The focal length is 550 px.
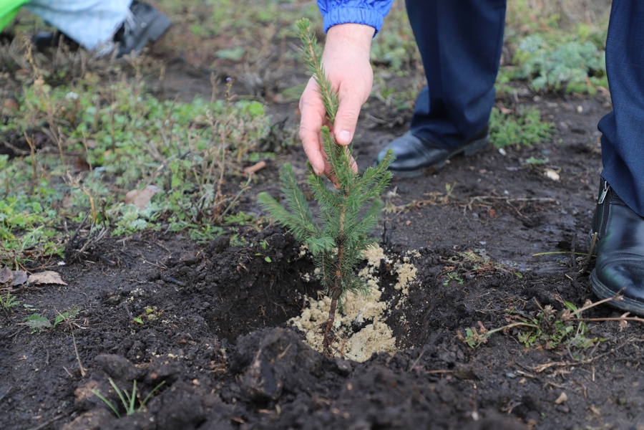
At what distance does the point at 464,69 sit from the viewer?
121 inches

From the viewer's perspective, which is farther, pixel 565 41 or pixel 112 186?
pixel 565 41

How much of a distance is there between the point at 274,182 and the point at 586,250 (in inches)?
66.6

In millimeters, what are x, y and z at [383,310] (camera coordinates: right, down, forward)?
(274, 424, 2430)

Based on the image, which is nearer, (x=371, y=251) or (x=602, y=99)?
(x=371, y=251)

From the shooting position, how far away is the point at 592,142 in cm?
362

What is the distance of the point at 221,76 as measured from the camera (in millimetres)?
4660

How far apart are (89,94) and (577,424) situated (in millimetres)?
3800

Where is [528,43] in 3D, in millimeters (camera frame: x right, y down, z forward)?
(1768, -1467, 4691)

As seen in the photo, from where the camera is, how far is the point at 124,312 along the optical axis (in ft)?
7.05

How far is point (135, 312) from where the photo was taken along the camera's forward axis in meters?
2.14

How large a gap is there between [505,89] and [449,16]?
4.80ft

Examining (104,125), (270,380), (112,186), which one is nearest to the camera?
(270,380)

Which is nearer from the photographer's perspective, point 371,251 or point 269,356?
point 269,356

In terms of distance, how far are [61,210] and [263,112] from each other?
1595mm

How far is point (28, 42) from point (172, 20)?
2.72 metres

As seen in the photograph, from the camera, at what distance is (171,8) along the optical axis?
6023 mm

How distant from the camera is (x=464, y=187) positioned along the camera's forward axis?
3160mm

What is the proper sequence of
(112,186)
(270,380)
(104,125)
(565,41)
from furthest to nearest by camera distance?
(565,41) → (104,125) → (112,186) → (270,380)

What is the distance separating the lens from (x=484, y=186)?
3160 mm

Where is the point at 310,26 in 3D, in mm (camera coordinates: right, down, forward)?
(-37, -588, 1708)

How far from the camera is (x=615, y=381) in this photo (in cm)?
176

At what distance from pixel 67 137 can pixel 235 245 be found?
1789 mm
